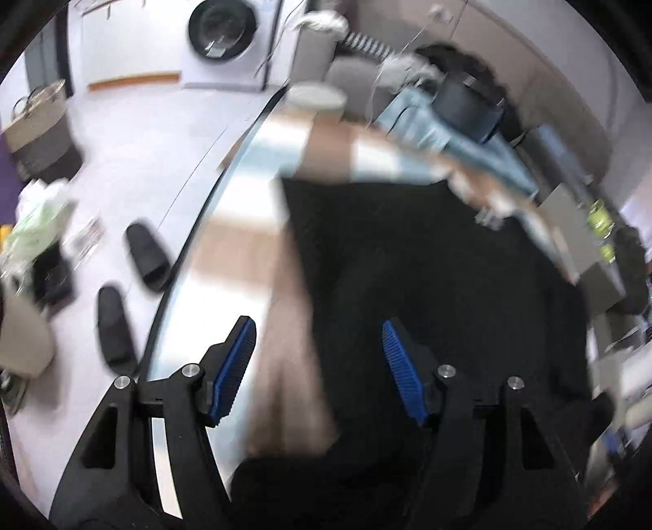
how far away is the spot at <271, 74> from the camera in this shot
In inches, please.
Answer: roughly 57.5 inches
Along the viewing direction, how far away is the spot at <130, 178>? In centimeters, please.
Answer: roughly 88.4 centimeters
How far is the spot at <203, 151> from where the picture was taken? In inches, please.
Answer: roughly 42.1 inches
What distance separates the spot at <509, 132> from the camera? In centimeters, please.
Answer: roughly 108.5 centimeters
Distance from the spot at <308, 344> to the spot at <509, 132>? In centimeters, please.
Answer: roughly 172.7 centimeters
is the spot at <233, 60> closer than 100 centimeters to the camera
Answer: no
